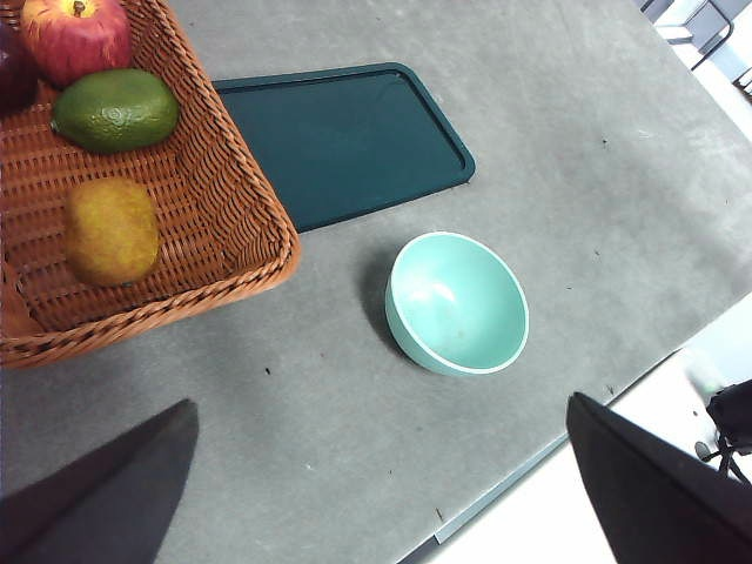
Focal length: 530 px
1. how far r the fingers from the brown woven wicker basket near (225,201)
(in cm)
~30.5 centimeters.
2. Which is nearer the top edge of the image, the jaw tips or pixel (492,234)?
Pixel (492,234).
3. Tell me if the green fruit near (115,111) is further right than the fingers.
No.
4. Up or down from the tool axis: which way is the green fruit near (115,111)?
Up.
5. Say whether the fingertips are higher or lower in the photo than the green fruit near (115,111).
Lower.
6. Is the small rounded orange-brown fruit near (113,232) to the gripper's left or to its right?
Left.
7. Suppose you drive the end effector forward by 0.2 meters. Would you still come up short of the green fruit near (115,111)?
Yes.
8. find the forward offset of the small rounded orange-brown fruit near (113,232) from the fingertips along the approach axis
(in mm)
~208 millimeters.
